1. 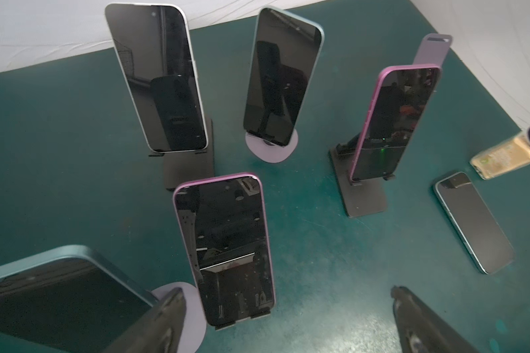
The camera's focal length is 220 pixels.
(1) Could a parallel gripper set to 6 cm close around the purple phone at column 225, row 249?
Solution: no
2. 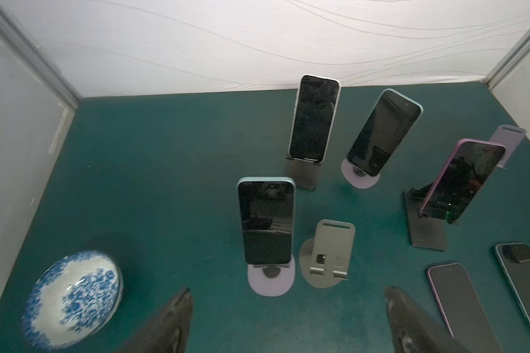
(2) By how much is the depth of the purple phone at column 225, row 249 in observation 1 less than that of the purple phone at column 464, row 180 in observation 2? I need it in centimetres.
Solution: 16.2
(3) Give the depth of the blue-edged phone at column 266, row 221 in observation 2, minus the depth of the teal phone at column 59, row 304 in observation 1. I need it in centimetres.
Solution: 15.8
